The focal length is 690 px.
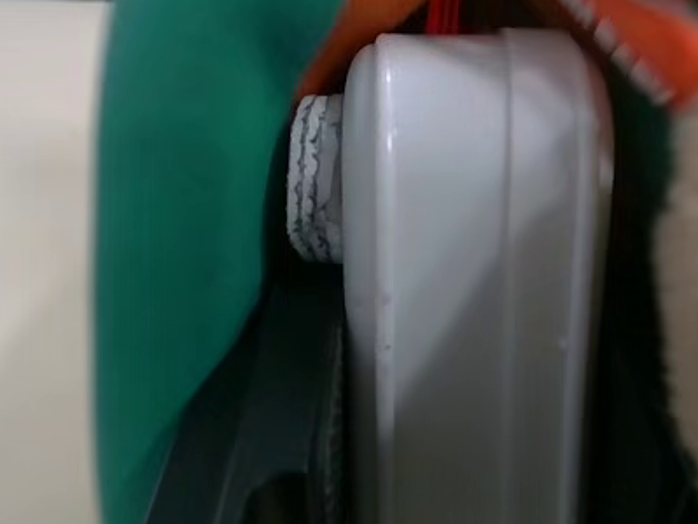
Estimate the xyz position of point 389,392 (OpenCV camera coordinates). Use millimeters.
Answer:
(4, 13, 70)

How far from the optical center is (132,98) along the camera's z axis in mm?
69

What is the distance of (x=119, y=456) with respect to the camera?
0.246 feet

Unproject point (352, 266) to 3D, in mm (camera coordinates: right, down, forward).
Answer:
(0, 0, 69)

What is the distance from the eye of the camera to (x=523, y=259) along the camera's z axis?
65 mm

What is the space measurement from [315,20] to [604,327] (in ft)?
0.140

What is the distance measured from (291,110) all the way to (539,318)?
0.036 meters

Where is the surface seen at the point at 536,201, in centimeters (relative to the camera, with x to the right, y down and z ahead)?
(1.8, -0.6, 6.5)

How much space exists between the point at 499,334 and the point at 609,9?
0.106 ft

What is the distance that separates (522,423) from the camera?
69 millimetres

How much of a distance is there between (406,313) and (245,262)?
19mm

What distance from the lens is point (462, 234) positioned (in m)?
0.066

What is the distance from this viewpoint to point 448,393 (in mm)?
69

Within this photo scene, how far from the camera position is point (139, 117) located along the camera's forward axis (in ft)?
0.227

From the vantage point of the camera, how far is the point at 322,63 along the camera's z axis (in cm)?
7.8

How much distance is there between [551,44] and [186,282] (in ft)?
0.145

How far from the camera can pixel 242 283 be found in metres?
0.074
